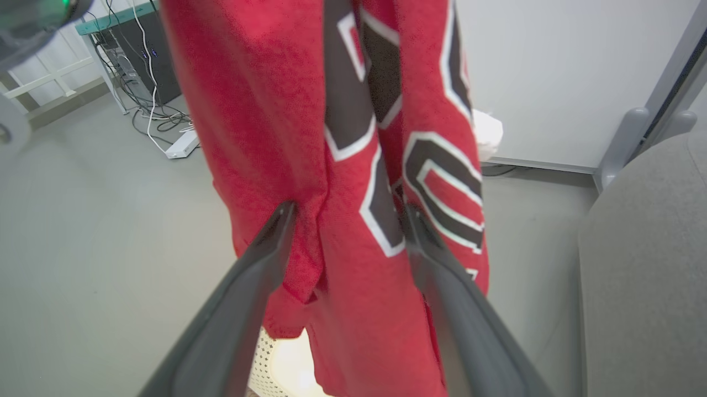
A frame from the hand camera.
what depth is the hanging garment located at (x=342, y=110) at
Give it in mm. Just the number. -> 82
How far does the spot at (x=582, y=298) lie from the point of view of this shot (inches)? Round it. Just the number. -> 15
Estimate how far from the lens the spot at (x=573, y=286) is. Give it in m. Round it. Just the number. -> 0.52
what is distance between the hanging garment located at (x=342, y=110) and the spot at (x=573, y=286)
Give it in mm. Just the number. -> 654
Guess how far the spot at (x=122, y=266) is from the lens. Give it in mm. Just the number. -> 751
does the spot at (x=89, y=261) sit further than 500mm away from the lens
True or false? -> True
